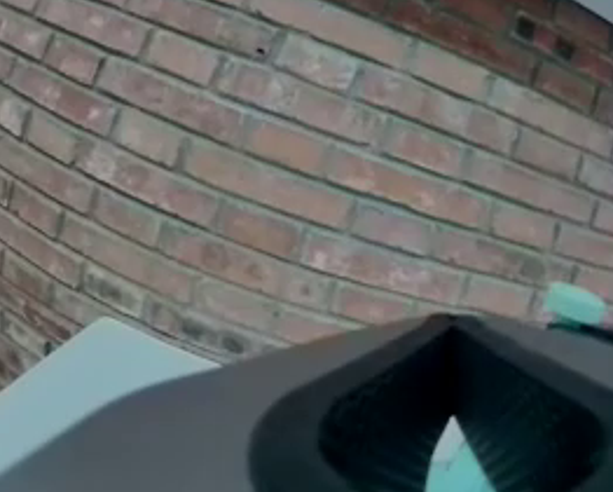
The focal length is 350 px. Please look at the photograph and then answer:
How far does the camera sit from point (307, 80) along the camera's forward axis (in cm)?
44.6

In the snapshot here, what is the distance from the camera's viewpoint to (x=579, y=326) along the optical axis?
0.172 meters

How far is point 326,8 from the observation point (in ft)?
1.364

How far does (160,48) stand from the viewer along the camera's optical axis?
1.527ft

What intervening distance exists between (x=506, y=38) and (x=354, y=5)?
226 millimetres

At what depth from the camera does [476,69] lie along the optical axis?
15.89 inches

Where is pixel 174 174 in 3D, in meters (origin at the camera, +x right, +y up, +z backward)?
(-0.183, 0.089, -0.505)

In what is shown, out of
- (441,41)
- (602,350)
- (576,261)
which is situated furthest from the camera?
(576,261)

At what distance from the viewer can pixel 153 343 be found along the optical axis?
56.0 cm

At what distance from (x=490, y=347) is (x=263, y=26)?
484 mm

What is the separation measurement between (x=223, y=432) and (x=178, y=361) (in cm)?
52.0

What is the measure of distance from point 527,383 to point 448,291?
0.449m

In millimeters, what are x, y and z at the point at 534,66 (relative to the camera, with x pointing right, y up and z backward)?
(314, 251, -386)

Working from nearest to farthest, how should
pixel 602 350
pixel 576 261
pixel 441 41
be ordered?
1. pixel 602 350
2. pixel 441 41
3. pixel 576 261

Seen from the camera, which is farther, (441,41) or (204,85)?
(204,85)

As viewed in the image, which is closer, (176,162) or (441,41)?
(441,41)

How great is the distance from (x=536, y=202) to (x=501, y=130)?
125 millimetres

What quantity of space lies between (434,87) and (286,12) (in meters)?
0.229

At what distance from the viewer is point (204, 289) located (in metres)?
0.541

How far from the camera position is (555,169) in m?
0.423

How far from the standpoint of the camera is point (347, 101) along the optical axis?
445 millimetres

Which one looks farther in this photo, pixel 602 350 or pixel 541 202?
pixel 541 202

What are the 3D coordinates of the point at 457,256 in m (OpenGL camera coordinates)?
(0.207, -0.022, -0.479)
